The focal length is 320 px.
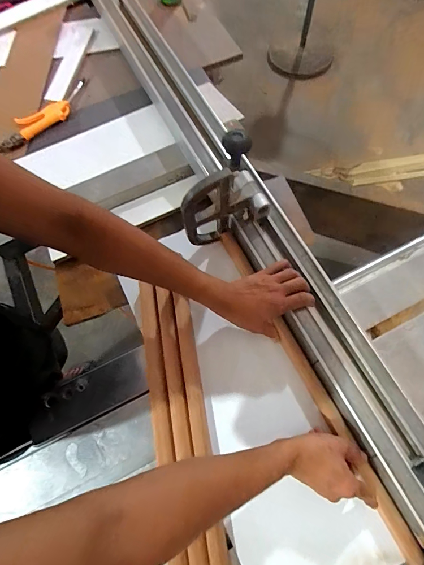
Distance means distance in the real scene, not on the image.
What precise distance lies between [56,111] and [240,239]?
0.57 metres

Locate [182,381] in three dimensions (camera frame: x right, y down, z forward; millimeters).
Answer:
(-48, 162, 518)

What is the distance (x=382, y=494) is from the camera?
0.45 m

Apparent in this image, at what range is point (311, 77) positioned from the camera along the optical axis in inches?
74.14

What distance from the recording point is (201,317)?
0.58 meters

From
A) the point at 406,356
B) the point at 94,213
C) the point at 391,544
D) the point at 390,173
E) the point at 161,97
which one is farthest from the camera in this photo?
the point at 390,173

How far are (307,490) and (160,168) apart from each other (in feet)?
2.13

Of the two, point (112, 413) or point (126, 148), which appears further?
point (126, 148)

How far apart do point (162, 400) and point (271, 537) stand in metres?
0.25

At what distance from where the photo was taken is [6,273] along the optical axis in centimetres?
64.9

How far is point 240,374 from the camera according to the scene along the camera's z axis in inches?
20.54

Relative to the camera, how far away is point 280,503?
1.563 ft

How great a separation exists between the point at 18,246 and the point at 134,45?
1.695ft

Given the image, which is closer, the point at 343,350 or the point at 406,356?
the point at 343,350

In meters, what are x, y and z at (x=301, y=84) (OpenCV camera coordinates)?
(0.540, -1.194, 1.911)

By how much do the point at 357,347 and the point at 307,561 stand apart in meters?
0.30

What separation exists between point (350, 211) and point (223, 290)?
94.4 cm

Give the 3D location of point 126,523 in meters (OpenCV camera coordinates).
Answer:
(-0.075, 0.211, 0.278)

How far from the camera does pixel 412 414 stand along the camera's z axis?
17.34 inches

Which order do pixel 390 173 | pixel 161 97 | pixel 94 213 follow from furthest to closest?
pixel 390 173, pixel 161 97, pixel 94 213

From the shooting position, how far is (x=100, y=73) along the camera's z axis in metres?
0.83

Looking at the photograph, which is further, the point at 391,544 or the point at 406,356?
the point at 406,356

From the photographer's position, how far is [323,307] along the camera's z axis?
0.50 meters
